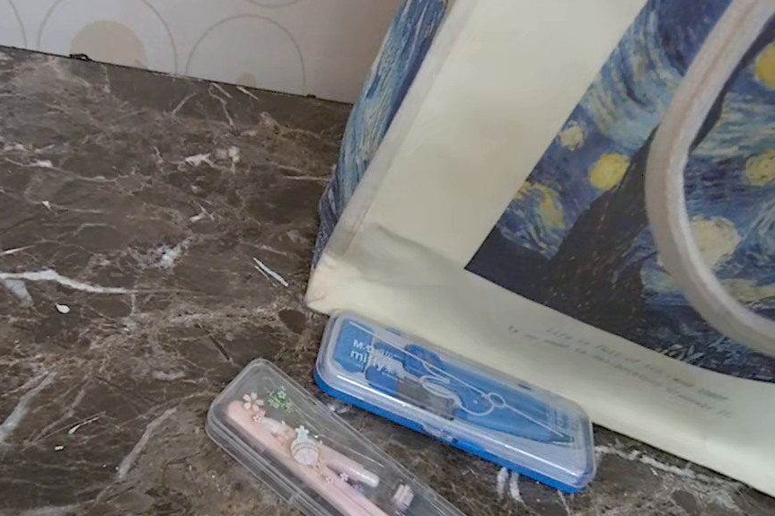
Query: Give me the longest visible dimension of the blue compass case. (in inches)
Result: About 6.3 inches
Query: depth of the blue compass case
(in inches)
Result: About 12.6 inches
